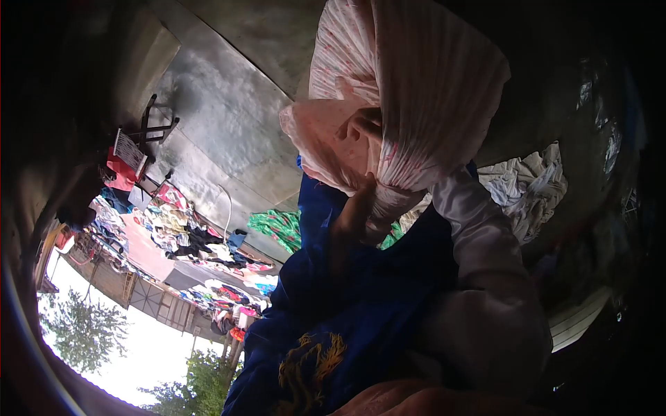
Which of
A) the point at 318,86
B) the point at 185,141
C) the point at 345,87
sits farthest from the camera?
the point at 185,141

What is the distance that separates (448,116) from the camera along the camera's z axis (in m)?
0.33

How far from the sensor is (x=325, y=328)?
0.947 feet

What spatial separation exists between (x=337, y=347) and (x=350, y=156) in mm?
382

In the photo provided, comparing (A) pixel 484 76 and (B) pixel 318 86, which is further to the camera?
(B) pixel 318 86

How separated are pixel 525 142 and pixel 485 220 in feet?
3.31

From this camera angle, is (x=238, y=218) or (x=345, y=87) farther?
(x=238, y=218)

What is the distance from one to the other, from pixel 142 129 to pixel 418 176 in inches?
55.86

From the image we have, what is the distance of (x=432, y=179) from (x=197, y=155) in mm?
1317

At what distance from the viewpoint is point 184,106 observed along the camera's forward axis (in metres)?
0.88

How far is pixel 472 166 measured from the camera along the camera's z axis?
771 millimetres

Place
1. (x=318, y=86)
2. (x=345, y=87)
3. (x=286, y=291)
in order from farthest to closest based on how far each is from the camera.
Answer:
(x=318, y=86), (x=345, y=87), (x=286, y=291)

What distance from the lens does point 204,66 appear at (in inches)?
28.01

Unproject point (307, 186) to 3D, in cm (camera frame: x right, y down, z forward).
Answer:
(-8.1, -4.3, 80.2)

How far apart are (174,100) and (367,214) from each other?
1.18 m

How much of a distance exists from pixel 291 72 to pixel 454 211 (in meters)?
0.81

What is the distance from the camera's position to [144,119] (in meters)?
0.84

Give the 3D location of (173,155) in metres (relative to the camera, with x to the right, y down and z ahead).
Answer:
(-1.059, -0.289, 1.150)

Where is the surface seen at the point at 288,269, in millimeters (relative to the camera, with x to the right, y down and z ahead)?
(-85, 151, 423)

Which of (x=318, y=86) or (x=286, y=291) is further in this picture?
(x=318, y=86)

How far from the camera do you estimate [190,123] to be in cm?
96.6

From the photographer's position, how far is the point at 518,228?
1024 millimetres

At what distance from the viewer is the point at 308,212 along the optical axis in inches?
28.70
